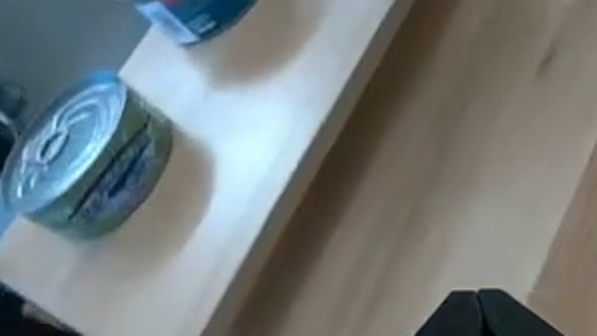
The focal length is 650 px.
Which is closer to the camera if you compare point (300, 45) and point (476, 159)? point (476, 159)
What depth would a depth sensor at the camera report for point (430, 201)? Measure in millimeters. approx. 292 millimetres
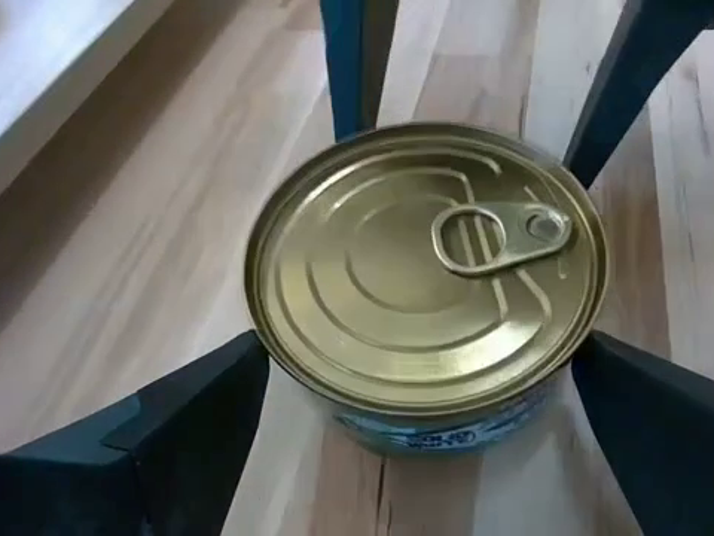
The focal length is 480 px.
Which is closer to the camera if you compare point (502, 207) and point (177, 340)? point (502, 207)
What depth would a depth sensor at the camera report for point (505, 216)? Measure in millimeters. approx. 97 millimetres
